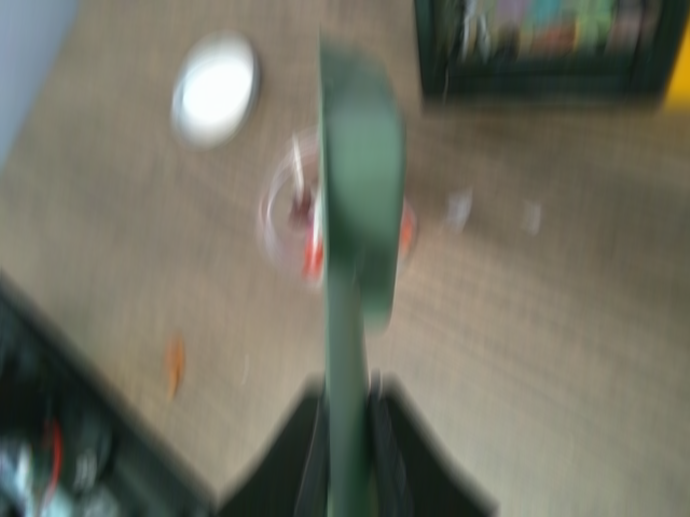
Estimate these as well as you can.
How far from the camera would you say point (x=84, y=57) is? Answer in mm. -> 452 millimeters
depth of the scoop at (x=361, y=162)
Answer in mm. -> 110 millimeters
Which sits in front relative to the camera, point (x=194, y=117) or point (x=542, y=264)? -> point (x=542, y=264)
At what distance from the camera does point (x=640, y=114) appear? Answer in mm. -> 230 millimeters
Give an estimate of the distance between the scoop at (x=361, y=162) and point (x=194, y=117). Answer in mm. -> 304 millimeters
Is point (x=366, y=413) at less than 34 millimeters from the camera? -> no
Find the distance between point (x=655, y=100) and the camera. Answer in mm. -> 203 millimeters
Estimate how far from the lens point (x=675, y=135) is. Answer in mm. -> 222 millimeters
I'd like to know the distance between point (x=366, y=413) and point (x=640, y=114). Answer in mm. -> 245 millimeters
